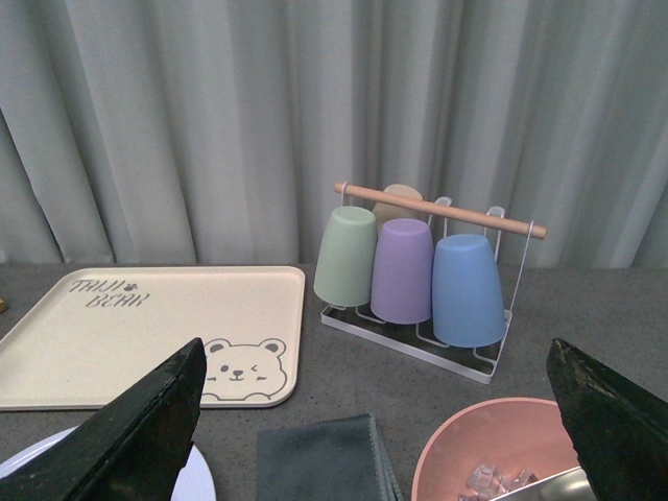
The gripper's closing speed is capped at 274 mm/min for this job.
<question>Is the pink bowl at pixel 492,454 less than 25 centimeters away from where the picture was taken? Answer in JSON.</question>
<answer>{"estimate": false}</answer>
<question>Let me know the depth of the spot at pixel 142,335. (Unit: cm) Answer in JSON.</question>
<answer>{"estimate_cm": 54.9}</answer>
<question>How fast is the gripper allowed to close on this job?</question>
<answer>It may close at up to 274 mm/min.</answer>
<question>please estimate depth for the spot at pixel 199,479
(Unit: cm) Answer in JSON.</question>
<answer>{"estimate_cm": 34.6}</answer>
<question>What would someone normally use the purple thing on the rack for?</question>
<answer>Holding drinks</answer>
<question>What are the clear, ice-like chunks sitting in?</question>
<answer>The pink bowl</answer>
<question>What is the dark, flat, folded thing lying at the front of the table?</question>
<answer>It is a folded grey cloth.</answer>
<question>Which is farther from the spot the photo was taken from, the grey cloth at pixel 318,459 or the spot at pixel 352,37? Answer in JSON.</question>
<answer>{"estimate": "spot at pixel 352,37"}</answer>
